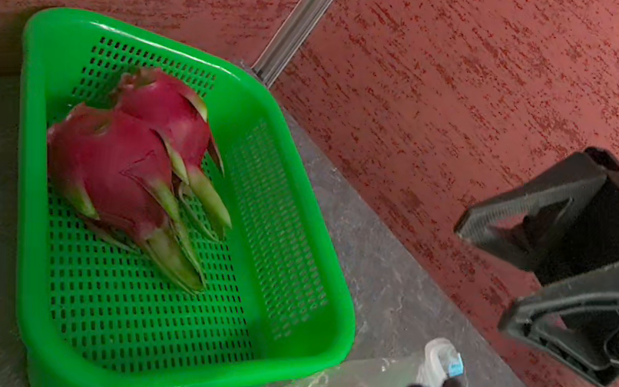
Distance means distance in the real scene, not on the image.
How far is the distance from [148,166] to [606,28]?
0.60 meters

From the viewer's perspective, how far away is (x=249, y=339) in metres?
0.56

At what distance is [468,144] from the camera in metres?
0.80

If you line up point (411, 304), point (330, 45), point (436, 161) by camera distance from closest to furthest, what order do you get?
point (411, 304), point (436, 161), point (330, 45)

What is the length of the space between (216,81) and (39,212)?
0.980 ft

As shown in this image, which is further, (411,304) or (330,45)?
(330,45)

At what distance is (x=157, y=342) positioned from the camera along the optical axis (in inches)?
19.92

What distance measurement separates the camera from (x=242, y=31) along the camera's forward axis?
2.712 feet

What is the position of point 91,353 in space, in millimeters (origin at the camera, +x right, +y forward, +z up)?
(-158, 471, -110)

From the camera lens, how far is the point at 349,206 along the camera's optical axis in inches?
31.94

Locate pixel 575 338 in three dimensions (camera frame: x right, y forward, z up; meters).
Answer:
(0.116, 0.215, -0.060)

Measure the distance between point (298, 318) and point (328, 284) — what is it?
1.71 inches

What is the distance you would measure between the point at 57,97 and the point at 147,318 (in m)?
0.24

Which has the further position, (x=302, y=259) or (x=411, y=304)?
(x=411, y=304)

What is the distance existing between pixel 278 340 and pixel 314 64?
19.74 inches

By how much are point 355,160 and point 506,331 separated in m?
0.73

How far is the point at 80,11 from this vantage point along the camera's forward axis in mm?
558

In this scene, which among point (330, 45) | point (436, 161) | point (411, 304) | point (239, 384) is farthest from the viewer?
point (330, 45)

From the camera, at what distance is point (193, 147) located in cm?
58.0

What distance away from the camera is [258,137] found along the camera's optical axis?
66.1cm

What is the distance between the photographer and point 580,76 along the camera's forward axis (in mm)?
681

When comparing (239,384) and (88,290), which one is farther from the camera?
(88,290)

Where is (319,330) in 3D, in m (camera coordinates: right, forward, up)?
(0.016, 0.517, -0.117)
